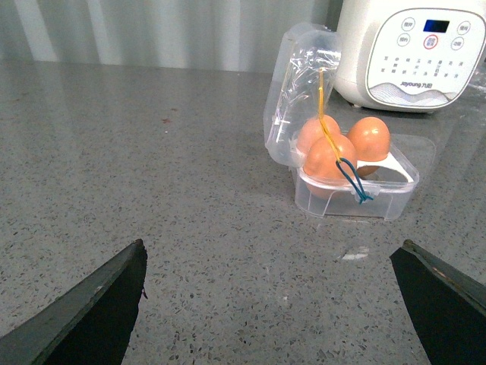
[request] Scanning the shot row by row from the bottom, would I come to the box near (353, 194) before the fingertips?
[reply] no
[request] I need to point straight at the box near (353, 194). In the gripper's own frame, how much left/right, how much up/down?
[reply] right 0.078 m / down 0.054 m
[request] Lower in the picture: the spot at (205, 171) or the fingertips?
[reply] the fingertips
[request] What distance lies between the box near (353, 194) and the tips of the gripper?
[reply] 0.156 m
